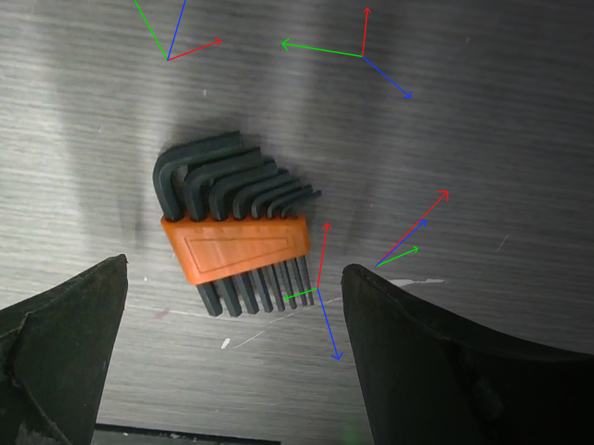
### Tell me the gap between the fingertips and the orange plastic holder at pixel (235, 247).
Around 10mm.

